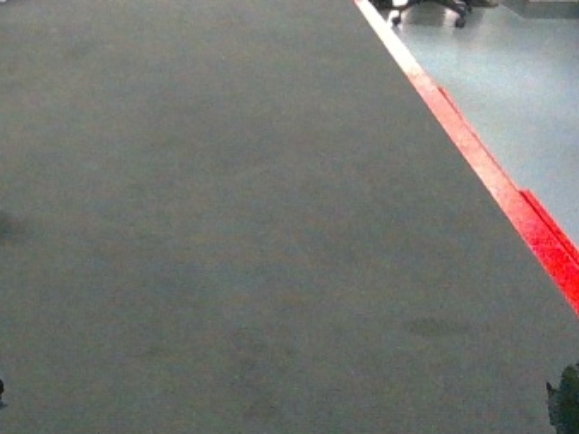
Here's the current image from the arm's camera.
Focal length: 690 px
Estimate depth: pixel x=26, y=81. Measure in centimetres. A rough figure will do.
It's 82 centimetres away.
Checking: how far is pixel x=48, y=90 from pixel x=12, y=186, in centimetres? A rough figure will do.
Somewhere around 25 centimetres.
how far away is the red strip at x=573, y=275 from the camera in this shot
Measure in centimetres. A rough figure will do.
53 centimetres, roughly.
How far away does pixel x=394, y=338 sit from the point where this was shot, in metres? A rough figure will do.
Roughly 0.45 metres from the viewpoint.
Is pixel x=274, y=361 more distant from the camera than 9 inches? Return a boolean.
true
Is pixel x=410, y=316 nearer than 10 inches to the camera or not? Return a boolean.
false
